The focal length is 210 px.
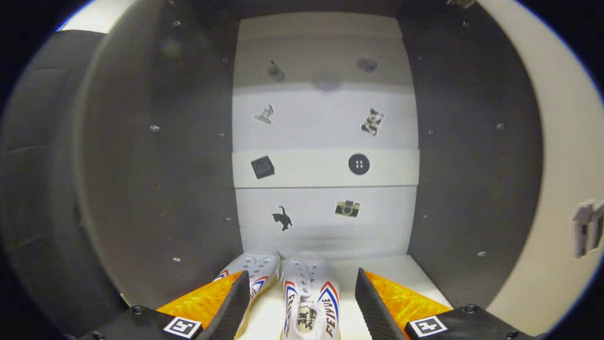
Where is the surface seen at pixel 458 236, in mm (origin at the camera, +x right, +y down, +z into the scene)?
(211, 97, 221)

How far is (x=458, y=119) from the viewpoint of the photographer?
227mm

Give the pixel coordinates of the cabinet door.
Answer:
[564,162]

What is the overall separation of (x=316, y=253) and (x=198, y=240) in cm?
23.3

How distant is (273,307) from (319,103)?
38.7 cm

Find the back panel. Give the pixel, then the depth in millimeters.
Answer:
(324,123), 371 millimeters

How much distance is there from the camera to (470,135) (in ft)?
0.668

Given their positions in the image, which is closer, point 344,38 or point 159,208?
point 159,208

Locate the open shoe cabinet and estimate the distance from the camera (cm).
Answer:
(157,162), 18.3 cm

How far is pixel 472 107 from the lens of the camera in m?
0.190

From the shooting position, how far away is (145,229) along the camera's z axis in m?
0.152

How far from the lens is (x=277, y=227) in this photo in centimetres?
38.8

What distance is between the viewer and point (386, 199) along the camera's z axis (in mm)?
370

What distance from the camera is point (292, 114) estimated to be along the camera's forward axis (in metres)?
0.375

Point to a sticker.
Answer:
[589,228]

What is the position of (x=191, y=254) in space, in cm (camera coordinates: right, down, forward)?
(-13.6, 11.4, 21.9)

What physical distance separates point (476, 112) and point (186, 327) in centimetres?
32.7

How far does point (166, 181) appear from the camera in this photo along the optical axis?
19.6 cm

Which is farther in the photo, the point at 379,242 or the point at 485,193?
the point at 379,242

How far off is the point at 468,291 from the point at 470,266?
0.134 feet
